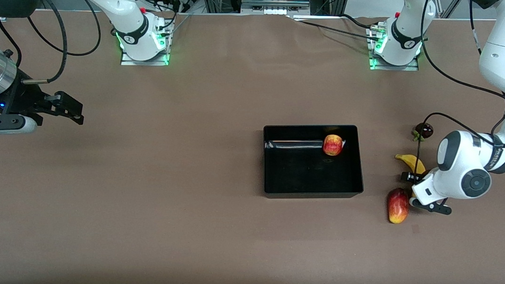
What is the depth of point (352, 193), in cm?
108.1
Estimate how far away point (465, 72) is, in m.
1.246
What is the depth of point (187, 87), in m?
1.224
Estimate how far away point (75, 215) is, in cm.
105.9
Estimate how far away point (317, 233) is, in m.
1.043
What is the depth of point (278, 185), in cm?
109.3
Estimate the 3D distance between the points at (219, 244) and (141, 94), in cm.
66.9
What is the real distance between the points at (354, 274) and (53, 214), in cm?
103.9
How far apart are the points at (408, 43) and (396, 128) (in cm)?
32.0
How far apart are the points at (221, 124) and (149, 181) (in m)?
0.336
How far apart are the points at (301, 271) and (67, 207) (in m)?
0.830
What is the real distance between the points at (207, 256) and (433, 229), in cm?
76.7
